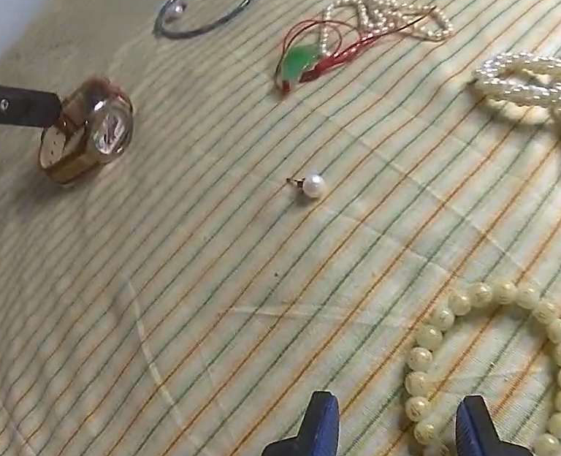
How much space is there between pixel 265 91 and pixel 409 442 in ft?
0.543

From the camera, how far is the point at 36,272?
0.694ft

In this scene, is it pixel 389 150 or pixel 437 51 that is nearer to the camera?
pixel 389 150

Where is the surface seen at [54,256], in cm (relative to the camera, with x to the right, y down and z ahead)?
(-11.8, 1.1, 21.1)

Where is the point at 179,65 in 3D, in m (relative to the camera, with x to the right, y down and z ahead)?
(-0.062, -0.094, 0.248)

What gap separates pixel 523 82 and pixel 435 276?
0.102 metres

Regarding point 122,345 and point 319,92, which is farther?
point 319,92

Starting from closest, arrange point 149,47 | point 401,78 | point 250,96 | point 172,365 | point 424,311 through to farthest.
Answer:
point 424,311, point 172,365, point 401,78, point 250,96, point 149,47

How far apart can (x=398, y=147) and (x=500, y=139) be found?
0.040 meters

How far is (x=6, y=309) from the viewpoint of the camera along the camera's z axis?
8.24 inches

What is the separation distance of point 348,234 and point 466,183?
47 mm

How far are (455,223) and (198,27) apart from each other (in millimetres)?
206

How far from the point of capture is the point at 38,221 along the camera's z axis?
0.754 feet

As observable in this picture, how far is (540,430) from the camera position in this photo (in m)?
0.107

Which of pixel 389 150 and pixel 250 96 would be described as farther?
pixel 250 96

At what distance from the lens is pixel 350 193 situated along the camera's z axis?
16.7 centimetres

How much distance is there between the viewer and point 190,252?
18.1 centimetres

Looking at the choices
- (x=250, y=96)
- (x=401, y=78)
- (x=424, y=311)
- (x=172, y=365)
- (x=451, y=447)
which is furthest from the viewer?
(x=250, y=96)

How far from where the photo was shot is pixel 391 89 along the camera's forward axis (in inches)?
7.42

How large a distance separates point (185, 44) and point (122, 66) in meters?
0.047

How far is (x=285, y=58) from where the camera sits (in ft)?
0.716

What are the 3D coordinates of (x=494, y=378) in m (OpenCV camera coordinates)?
(0.064, 0.046, 0.120)

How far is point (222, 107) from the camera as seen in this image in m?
0.216
